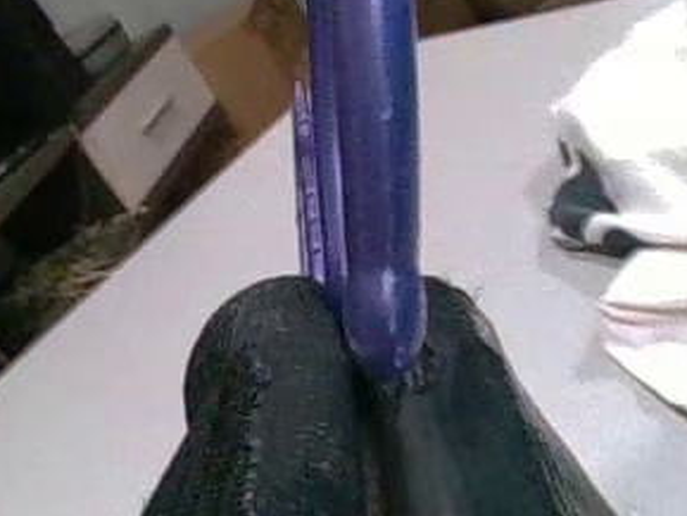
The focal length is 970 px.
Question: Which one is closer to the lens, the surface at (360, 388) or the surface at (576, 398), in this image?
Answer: surface at (360, 388)

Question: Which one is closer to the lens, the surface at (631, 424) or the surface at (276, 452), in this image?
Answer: surface at (276, 452)

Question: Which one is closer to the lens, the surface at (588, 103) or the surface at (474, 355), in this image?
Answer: surface at (474, 355)

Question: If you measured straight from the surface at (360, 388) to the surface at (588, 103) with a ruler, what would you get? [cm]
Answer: 41.0

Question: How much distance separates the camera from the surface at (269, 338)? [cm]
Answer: 7.7

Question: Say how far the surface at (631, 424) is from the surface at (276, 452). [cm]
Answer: 29.6

